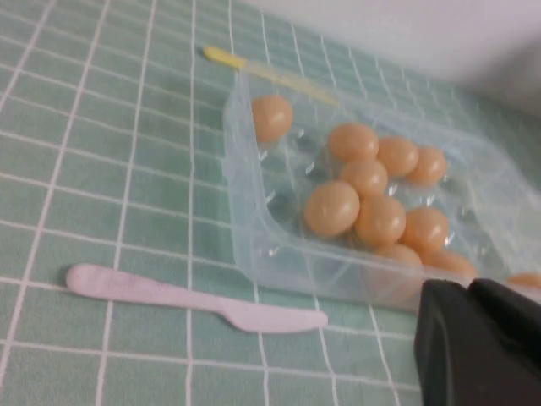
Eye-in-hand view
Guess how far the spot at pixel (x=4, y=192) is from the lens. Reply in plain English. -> 327 mm or so.
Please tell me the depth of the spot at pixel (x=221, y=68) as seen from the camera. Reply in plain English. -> It's 534 mm away.
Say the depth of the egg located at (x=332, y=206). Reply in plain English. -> 396 mm from the camera.
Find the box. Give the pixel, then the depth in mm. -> (x=245, y=211), 351 mm
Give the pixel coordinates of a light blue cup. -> I can't spot any light blue cup.
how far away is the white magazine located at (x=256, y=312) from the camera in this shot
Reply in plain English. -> I can't spot any white magazine.
